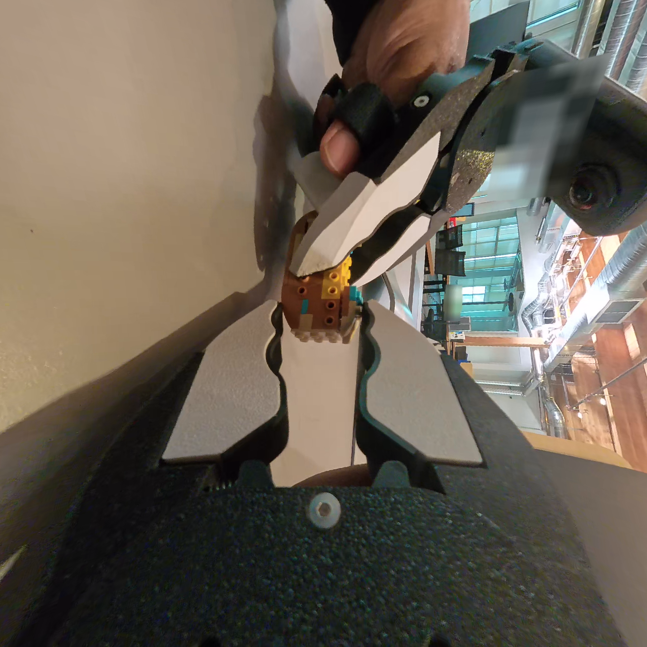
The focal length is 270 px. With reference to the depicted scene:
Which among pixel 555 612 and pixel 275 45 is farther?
pixel 275 45

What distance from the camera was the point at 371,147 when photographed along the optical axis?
0.127m

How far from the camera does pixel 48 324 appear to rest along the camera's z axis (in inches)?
2.81

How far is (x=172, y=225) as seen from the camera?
0.335 ft

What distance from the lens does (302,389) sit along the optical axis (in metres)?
0.185

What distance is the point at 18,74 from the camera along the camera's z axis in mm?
67

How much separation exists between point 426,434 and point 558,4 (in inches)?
283.20

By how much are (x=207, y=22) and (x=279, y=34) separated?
2.75 inches

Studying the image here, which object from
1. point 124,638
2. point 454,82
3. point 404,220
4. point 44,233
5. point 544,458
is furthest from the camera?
point 544,458

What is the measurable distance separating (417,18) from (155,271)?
166 millimetres

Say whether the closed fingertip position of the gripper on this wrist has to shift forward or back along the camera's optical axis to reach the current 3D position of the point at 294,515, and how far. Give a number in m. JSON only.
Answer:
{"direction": "back", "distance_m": 0.095}

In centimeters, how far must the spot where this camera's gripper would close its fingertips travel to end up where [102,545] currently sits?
11.4

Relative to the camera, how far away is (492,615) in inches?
1.52

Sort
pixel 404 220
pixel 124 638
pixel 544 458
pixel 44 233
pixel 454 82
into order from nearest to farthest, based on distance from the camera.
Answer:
1. pixel 124 638
2. pixel 44 233
3. pixel 454 82
4. pixel 404 220
5. pixel 544 458

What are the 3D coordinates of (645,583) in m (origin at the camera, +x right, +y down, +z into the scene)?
(0.472, 0.382, 0.398)

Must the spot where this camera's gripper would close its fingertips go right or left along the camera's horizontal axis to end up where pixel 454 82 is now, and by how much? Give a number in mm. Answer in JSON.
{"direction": "right", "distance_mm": 54}

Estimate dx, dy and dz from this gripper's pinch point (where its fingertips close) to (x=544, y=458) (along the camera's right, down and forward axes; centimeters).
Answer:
(40.3, 25.5, 35.1)

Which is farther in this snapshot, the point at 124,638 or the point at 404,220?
the point at 404,220

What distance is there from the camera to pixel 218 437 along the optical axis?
0.066 metres

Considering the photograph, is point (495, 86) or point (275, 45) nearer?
point (495, 86)

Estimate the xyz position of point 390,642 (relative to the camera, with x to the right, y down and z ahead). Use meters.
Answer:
(0.009, 0.043, 0.036)

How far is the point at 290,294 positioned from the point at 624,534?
66.9 cm

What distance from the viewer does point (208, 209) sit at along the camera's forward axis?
0.117 m

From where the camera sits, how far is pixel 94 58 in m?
0.081

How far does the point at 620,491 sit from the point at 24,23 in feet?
2.557

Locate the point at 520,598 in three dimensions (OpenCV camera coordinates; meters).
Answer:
(0.029, 0.041, 0.040)

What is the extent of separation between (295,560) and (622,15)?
5.878 metres
